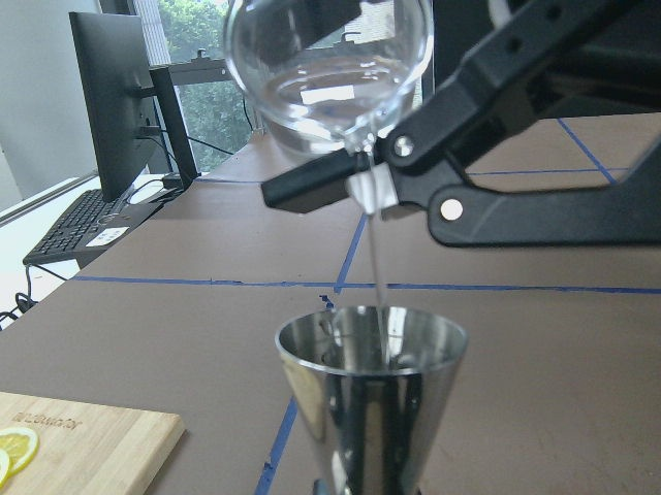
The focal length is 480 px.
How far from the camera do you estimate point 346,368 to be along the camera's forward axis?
203 mm

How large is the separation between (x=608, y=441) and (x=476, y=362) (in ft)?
0.402

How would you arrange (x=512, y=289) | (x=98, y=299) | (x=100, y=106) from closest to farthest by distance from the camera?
(x=512, y=289) → (x=98, y=299) → (x=100, y=106)

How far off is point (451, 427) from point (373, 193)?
0.315 m

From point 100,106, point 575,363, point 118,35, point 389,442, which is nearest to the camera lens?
point 389,442

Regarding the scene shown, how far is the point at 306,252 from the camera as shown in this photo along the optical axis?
2.264 feet

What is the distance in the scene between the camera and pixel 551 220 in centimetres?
10.2

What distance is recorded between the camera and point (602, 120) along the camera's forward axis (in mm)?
1138

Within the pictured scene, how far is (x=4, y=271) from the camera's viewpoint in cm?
98.2

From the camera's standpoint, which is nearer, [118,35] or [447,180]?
[447,180]

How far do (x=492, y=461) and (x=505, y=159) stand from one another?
731 millimetres

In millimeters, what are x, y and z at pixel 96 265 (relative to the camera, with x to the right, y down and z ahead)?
(-354, 23, 725)

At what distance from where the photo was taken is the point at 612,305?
501 millimetres

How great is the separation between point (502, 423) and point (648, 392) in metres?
0.127

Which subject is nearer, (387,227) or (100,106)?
(387,227)

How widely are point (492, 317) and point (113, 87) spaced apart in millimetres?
797

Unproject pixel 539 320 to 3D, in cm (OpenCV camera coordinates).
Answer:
(21.4, 7.2, 49.2)

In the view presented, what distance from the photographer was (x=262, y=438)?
1.294 ft

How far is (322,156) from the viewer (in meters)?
0.130

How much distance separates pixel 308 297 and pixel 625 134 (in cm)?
84.4

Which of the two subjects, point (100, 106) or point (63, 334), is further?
point (100, 106)

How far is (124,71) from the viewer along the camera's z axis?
3.220 ft

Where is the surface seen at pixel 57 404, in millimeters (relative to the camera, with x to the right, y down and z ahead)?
(-246, 139, 431)
